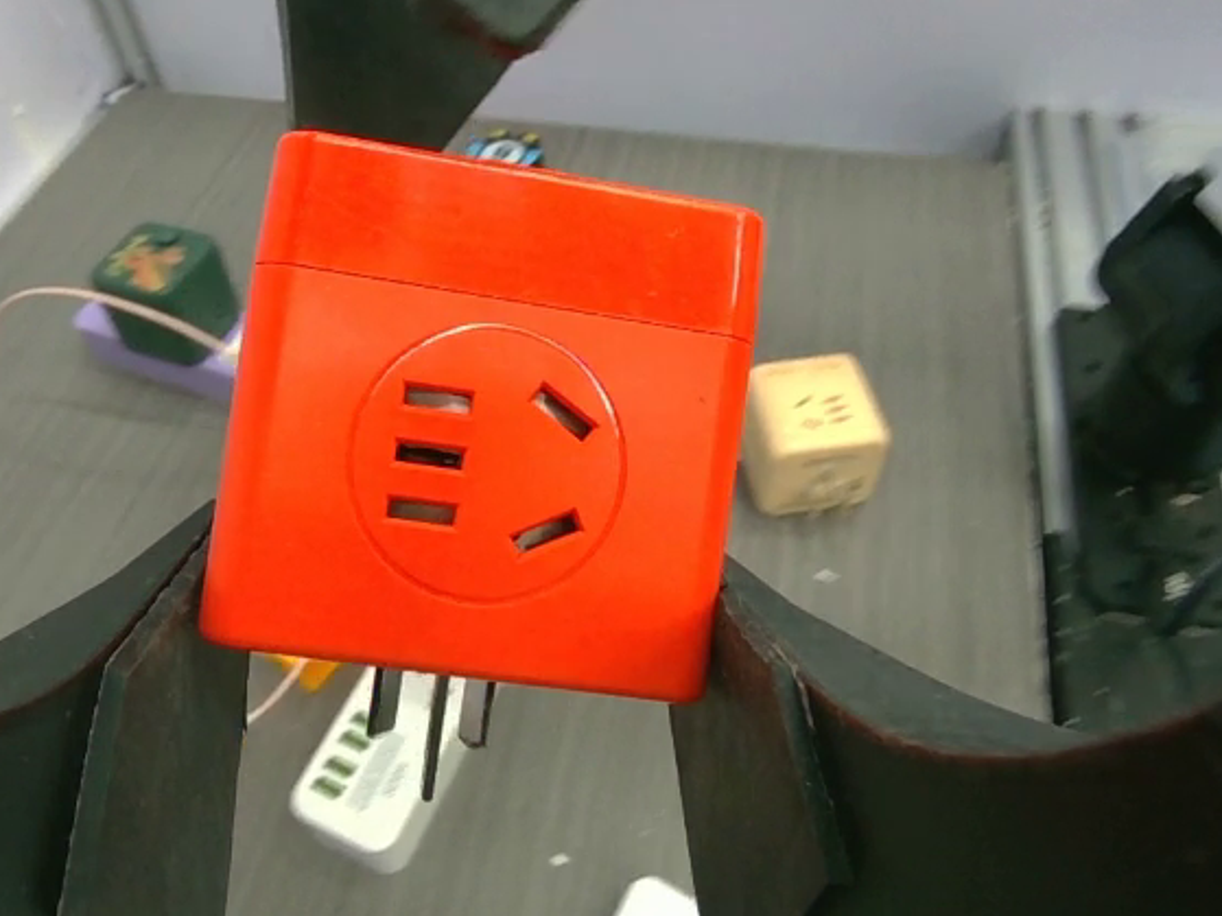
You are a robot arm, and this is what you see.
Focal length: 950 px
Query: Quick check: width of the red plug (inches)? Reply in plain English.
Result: Just about 2.3 inches.
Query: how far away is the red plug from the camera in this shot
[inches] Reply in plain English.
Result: 4.2 inches.
